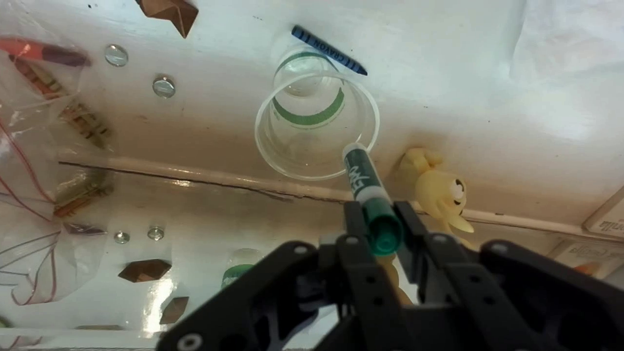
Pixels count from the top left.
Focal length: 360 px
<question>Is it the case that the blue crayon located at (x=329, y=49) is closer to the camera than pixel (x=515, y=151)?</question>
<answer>yep</answer>
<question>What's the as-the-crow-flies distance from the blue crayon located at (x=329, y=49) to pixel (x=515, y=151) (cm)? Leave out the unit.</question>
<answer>28</answer>
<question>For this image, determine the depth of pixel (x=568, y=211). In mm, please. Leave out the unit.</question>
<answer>555</answer>
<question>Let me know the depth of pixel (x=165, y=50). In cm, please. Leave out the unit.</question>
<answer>32</answer>
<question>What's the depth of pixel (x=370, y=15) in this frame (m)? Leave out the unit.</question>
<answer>0.32</answer>
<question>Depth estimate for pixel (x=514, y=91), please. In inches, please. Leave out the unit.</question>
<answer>16</answer>
